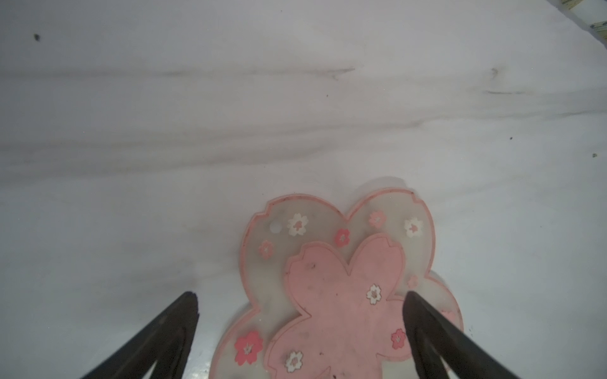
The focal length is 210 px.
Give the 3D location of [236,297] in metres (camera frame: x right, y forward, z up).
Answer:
(-0.033, 0.111, -0.055)

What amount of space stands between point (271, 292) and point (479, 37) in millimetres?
218

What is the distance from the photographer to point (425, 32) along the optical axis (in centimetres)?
14.5

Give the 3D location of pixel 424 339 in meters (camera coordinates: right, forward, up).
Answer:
(0.047, 0.081, -0.055)

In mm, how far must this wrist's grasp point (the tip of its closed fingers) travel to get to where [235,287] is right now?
37

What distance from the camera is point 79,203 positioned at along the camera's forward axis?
0.313ft

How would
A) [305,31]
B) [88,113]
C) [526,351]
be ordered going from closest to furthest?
[88,113] → [305,31] → [526,351]

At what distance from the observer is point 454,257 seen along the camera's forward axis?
0.146 metres

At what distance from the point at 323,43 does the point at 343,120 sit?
0.044 metres

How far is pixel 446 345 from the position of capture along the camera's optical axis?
6.9 centimetres

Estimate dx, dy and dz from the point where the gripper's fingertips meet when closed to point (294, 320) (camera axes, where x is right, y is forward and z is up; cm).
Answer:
(-0.3, 2.3, -1.9)

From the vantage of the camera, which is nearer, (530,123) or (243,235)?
(243,235)

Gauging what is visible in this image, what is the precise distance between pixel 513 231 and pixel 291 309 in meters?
0.173

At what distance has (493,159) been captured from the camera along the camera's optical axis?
0.157m

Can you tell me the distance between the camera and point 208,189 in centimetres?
10.9

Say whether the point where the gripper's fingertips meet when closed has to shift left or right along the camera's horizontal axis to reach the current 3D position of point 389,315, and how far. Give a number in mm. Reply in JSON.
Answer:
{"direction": "right", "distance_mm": 56}

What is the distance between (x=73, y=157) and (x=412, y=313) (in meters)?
0.161

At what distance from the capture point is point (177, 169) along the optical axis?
106mm

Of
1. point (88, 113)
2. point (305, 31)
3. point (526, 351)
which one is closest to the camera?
point (88, 113)

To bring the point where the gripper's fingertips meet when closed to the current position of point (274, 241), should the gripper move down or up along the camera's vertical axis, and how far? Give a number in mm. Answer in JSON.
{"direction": "up", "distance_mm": 22}

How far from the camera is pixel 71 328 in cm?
9.4

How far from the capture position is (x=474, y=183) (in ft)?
0.499

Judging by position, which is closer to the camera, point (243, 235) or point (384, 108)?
point (243, 235)

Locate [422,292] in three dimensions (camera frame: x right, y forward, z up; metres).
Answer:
(0.079, 0.138, -0.066)

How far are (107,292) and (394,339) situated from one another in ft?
0.513

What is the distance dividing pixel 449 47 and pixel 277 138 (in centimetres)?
13.8

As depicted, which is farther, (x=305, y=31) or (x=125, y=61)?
(x=305, y=31)
